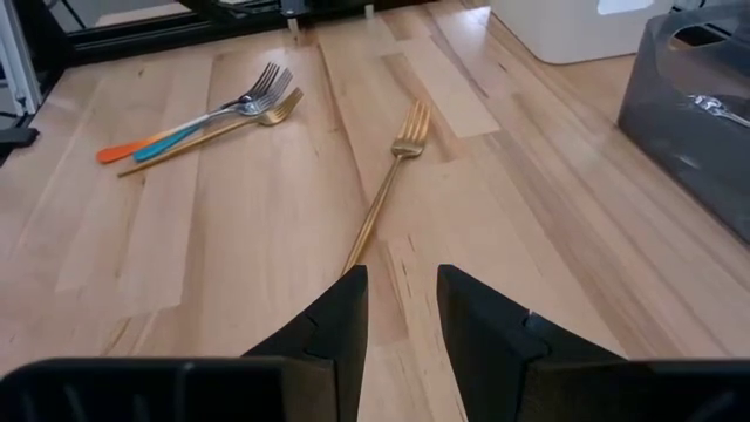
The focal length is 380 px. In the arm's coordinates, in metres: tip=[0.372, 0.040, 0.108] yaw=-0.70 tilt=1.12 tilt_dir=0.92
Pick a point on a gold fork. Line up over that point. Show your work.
Gold fork: pixel (407, 147)
Spot straight below the gripper: (413, 408)
Gap right in the picture ≈ 0.009 m
Gap up in the picture ≈ 0.205 m
Picture right, in the arm's axes = (cos(yaw), sin(yaw)) = (cos(-0.70), sin(-0.70)) = (0.765, -0.644)
Picture up, in the arm's axes = (-sin(yaw), cos(yaw)) = (0.644, 0.765)
Move = gap right × picture right + gap up × picture up = 0.009 × (0.765, -0.644) + 0.205 × (0.644, 0.765) = (0.139, 0.151) m
New position = tip + move = (0.372, 0.040) + (0.139, 0.151) = (0.511, 0.191) m
Distance to move = √(0.139² + 0.151²) = 0.205 m
Lined up to begin with (within 0.02 m)? 0.205 ≥ 0.02, so no
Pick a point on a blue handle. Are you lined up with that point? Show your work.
Blue handle: pixel (147, 152)
Spot straight below the gripper: (413, 408)
Gap right in the picture ≈ -0.234 m
Gap up in the picture ≈ 0.223 m
Picture right, in the arm's axes = (cos(yaw), sin(yaw)) = (cos(-0.70), sin(-0.70)) = (0.765, -0.644)
Picture up, in the arm's axes = (-sin(yaw), cos(yaw)) = (0.644, 0.765)
Move = gap right × picture right + gap up × picture up = -0.234 × (0.765, -0.644) + 0.223 × (0.644, 0.765) = (-0.035, 0.321) m
New position = tip + move = (0.372, 0.040) + (-0.035, 0.321) = (0.337, 0.361) m
Distance to move = √((-0.035)² + 0.321²) = 0.323 m
Lined up (within 0.02 m)? 0.323 ≥ 0.02, so no
